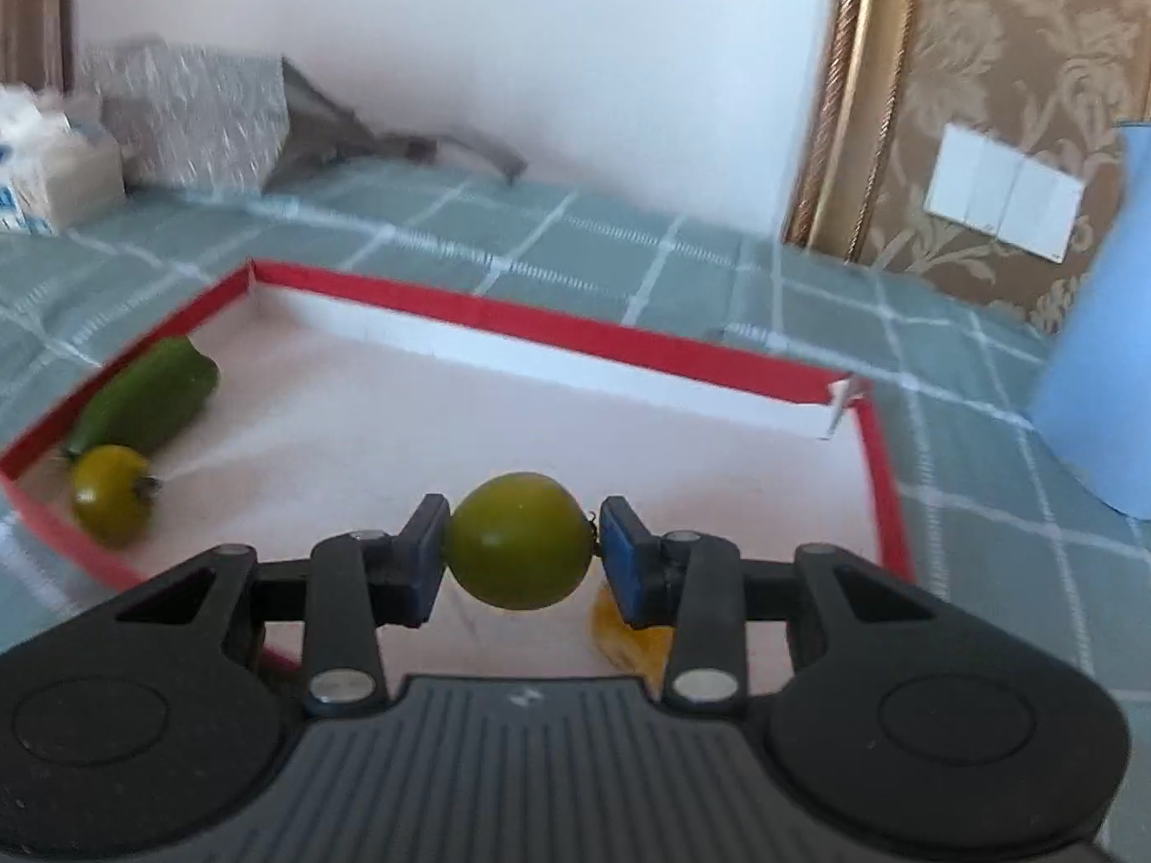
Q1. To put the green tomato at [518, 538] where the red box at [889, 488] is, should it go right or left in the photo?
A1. Right

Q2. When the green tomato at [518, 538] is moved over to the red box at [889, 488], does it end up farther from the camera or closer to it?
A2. Farther

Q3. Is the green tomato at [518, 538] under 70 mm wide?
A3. Yes

